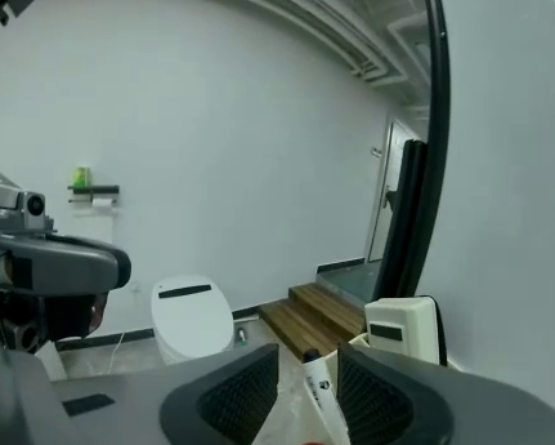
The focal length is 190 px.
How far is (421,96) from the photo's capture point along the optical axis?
1.97 m

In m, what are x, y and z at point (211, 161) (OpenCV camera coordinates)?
(-0.457, -0.422, 1.331)

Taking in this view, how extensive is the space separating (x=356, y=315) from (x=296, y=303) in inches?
22.50

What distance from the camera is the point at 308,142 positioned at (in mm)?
1694

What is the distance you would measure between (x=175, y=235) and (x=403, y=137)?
10.212 ft

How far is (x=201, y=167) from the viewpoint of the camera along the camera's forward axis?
130.3 centimetres

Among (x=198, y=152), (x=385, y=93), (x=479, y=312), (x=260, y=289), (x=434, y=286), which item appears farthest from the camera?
(x=385, y=93)

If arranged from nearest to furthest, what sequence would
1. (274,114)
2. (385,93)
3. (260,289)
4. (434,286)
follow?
1. (434,286)
2. (274,114)
3. (260,289)
4. (385,93)

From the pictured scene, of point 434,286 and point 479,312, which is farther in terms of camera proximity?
point 434,286

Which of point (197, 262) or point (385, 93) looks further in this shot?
point (385, 93)

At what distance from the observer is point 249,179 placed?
4.906ft

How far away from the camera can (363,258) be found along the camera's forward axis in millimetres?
2486

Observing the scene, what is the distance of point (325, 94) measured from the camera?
1.68 m

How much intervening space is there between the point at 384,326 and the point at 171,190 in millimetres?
1385

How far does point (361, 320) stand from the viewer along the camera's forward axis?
1.35 meters

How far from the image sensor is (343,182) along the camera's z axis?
6.571ft

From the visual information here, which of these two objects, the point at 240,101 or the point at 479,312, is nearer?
the point at 479,312

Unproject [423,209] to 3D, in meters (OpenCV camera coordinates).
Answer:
(0.124, -0.014, 0.141)

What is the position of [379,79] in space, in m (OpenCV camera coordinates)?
(1.070, -1.648, 1.779)

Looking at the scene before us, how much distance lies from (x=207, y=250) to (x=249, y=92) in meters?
1.22

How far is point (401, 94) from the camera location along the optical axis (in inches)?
84.70

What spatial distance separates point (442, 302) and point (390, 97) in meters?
3.06

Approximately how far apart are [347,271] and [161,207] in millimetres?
1979
